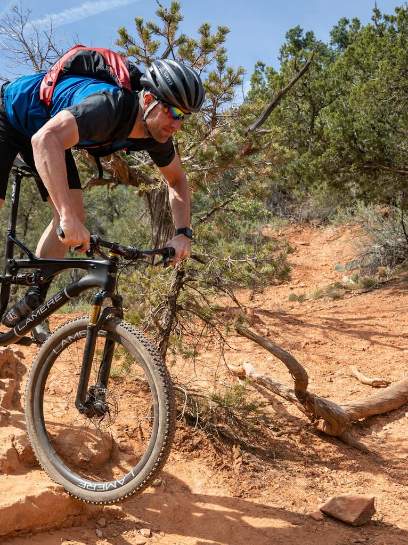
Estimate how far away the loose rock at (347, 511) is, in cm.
335.0
